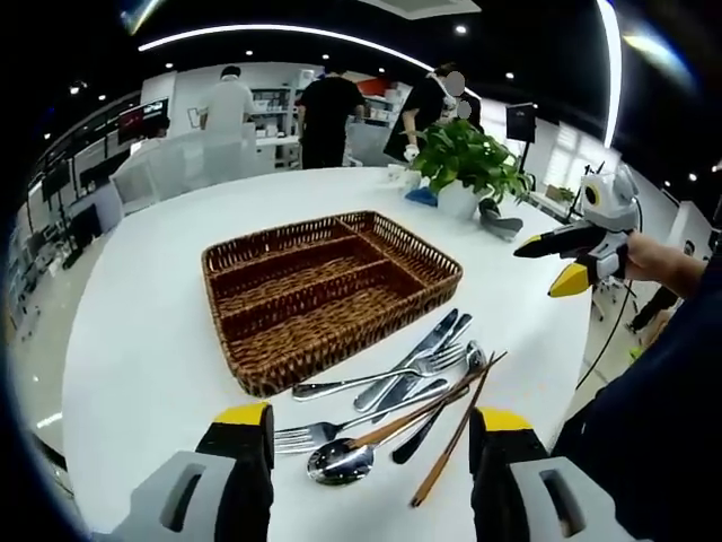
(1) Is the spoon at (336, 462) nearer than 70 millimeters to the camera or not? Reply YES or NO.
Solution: NO.
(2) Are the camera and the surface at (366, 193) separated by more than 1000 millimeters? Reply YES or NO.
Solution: NO.
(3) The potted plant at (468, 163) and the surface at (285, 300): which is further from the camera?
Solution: potted plant at (468, 163)
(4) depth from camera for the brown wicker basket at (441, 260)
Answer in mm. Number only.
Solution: 395
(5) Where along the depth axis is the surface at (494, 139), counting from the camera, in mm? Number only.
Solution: 492
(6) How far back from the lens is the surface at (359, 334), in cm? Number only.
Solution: 25.5
